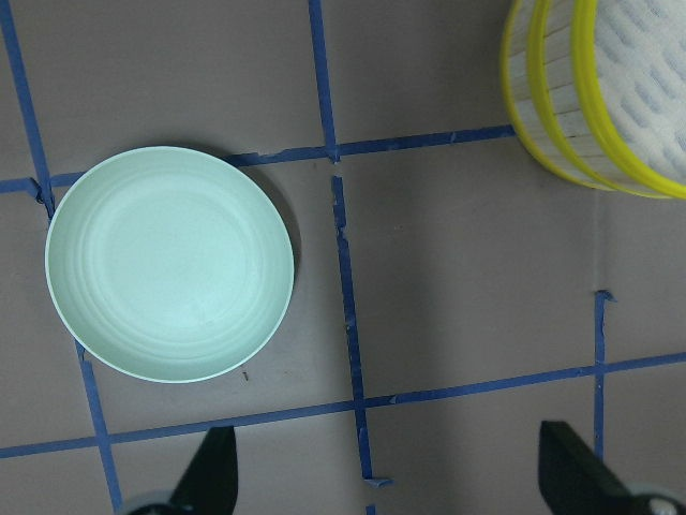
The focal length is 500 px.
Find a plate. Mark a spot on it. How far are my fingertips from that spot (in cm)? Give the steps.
Where the fingertips would meet: pixel (384, 437), depth ≈ 16.0 cm
Plate: pixel (169, 264), depth ≈ 43.6 cm
Forward = object depth - fingertip depth = 43.6 - 16.0 = 27.6 cm
Right of the fingertips ≈ -16.8 cm
Down from the fingertips ≈ -5.2 cm
Total distance = √(forward² + right² + down²) = √(27.6² + (-16.8)² + (-5.2)²) = 32.7 cm
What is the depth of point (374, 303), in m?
0.465
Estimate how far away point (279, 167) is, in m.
0.431
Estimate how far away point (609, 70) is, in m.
0.352
